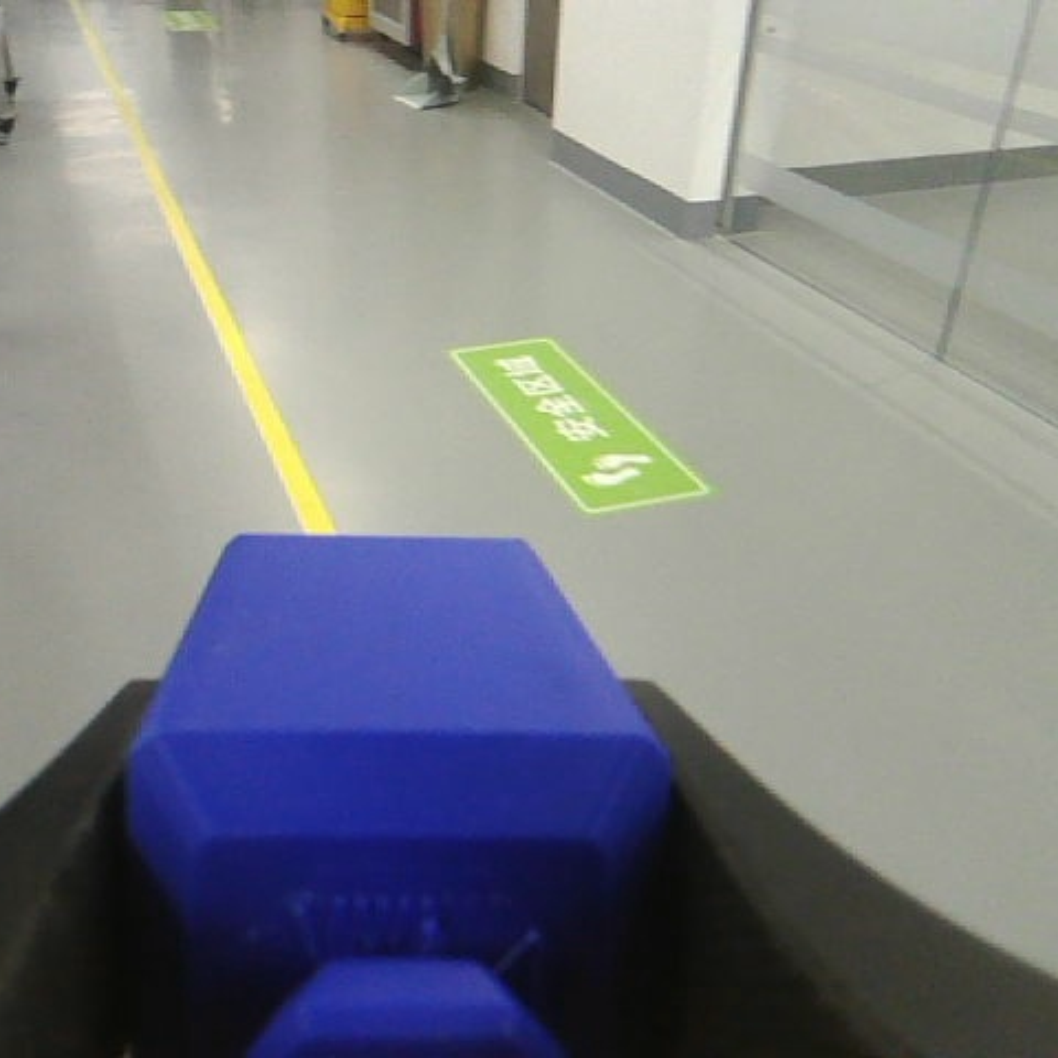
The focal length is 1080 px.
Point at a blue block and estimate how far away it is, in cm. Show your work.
Pixel: (395, 759)
Endpoints: (131, 794), (666, 794)
Apparent size = 666 − 131 = 535 px
Real size ≈ 4.7 cm
Distance from the camera = focal length × real size / apparent size = 1080 × 4.7 / 535 = 9.5 cm
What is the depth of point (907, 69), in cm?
253.3
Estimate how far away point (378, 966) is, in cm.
8.8
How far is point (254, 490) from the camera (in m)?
2.010
